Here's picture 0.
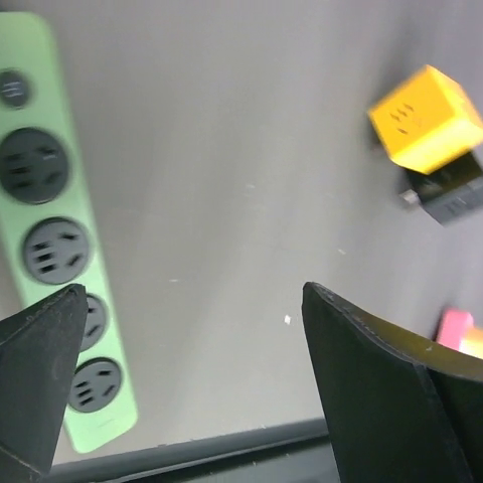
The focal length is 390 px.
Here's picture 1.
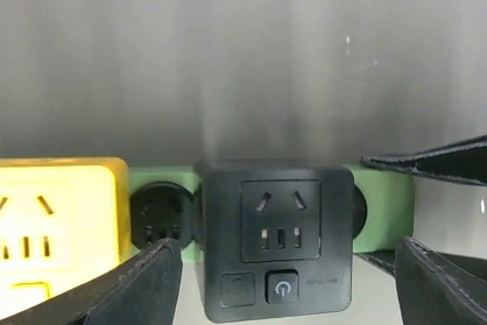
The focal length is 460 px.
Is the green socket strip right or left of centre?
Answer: Right
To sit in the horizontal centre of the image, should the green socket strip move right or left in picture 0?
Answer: Right
